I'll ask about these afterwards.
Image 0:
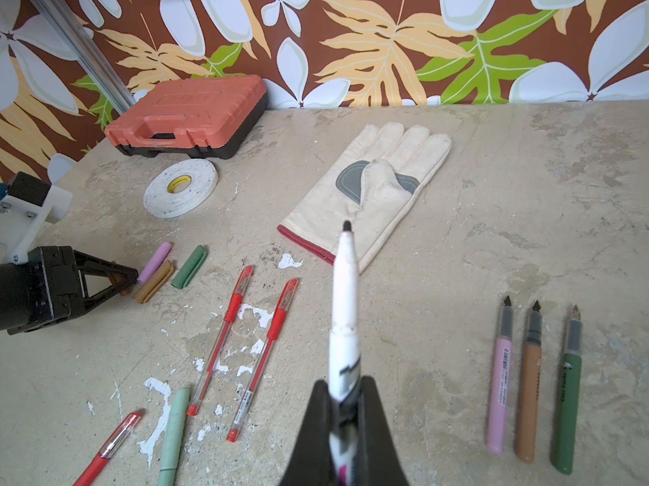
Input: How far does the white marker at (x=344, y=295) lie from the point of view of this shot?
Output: 0.083 meters from the camera.
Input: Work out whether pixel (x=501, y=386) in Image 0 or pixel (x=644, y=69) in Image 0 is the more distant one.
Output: That's pixel (x=644, y=69) in Image 0.
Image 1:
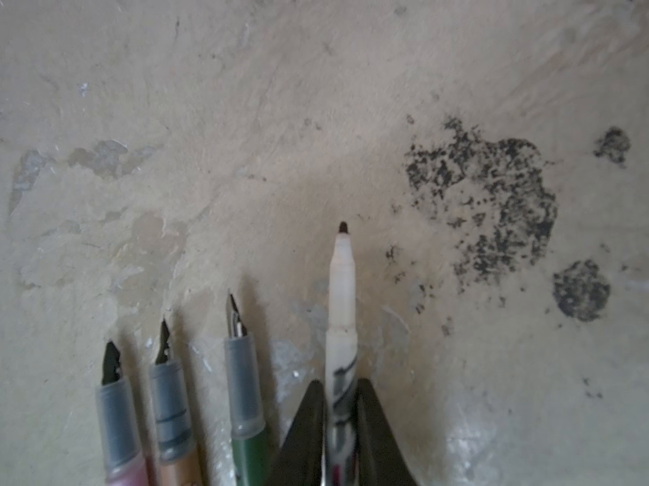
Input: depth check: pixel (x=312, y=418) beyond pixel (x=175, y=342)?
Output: no
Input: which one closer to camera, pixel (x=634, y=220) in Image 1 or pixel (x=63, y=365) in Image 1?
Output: Pixel (x=634, y=220) in Image 1 is in front.
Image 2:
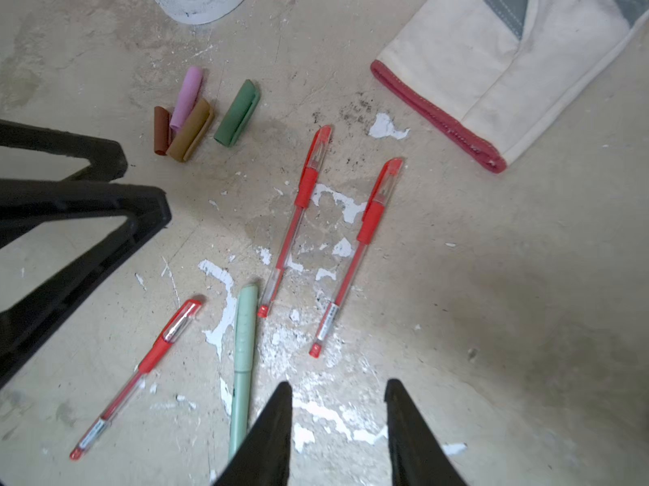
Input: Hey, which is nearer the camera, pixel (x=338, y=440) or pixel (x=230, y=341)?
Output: Should be pixel (x=338, y=440).
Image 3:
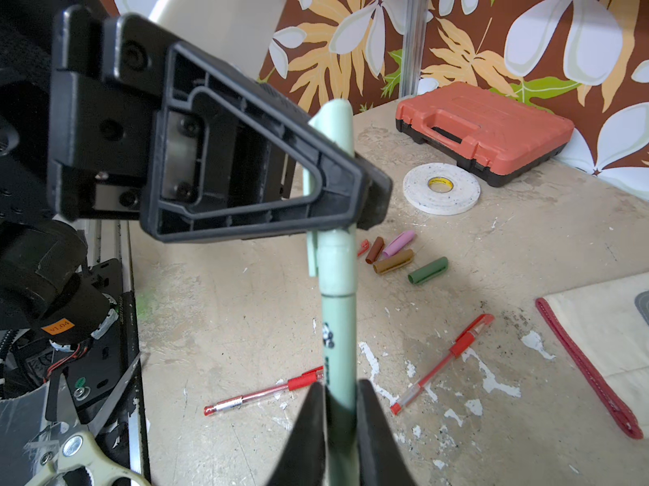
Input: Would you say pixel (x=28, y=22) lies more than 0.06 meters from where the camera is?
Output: yes
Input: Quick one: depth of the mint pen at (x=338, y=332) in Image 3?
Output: Roughly 0.087 meters.
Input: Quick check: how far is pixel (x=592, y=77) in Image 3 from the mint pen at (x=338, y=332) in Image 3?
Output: Close to 0.603 meters.
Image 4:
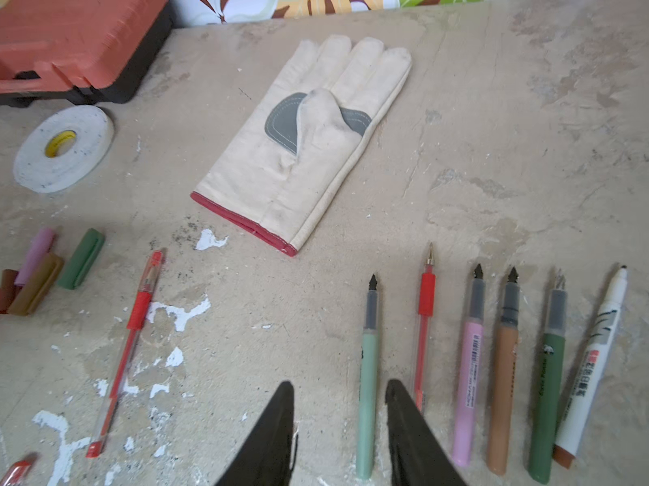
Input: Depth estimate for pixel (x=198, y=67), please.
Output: Somewhere near 0.375 meters.
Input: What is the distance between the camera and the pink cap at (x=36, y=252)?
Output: Around 0.285 meters.
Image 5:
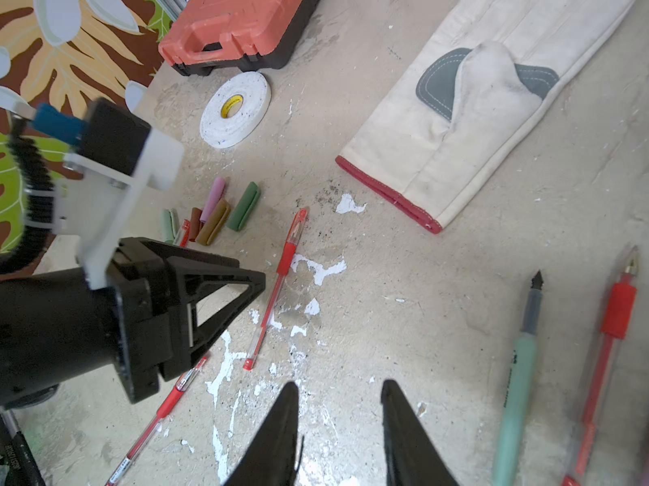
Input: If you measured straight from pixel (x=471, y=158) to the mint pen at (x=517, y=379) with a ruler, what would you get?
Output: About 0.148 meters.
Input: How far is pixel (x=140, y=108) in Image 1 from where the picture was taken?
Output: The depth is 0.118 meters.
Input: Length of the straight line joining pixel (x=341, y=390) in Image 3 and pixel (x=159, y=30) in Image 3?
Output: They're about 0.122 meters apart.
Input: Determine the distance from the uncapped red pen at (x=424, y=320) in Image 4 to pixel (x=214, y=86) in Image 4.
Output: 0.354 meters
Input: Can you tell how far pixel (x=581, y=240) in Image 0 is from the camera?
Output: Estimated at 0.270 meters.
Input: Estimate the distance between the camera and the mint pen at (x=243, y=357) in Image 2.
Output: Approximately 0.199 meters.
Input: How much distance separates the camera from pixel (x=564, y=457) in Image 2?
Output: 0.157 meters from the camera.
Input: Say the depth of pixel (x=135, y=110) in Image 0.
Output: Estimated at 0.546 meters.
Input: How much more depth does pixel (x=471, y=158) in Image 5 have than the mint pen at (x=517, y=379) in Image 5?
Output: I'd say 0.052 meters.
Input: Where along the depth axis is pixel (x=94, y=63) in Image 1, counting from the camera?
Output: It's 0.123 meters away.
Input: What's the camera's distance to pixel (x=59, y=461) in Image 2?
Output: 0.230 meters.
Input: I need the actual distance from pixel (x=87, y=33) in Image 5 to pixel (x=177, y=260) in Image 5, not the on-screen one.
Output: ~0.630 meters
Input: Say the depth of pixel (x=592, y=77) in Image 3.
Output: About 0.416 meters.
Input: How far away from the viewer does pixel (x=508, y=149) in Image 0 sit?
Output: Roughly 0.363 meters.
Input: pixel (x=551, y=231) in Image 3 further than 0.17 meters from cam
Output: yes
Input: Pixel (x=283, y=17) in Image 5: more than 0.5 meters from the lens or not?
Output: no
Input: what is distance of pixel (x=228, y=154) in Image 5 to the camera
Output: Somewhere near 0.379 meters.
